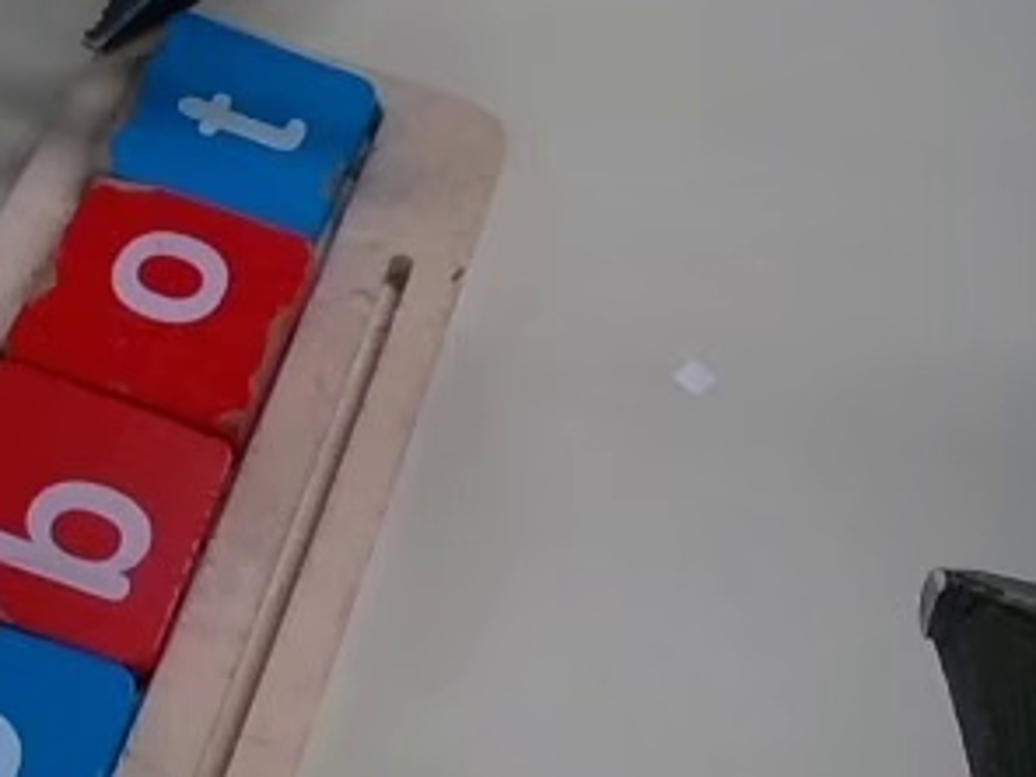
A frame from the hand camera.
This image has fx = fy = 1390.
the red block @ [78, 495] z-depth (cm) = 15.7
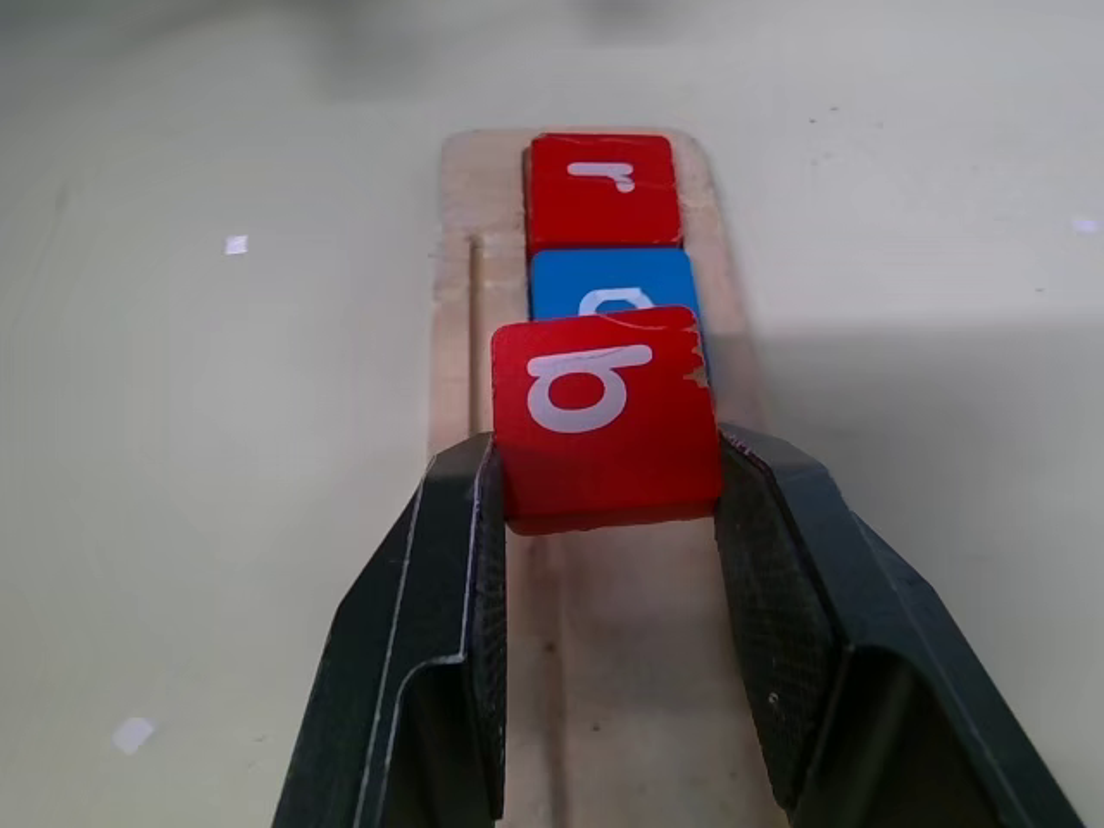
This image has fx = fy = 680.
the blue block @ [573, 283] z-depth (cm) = 12.9
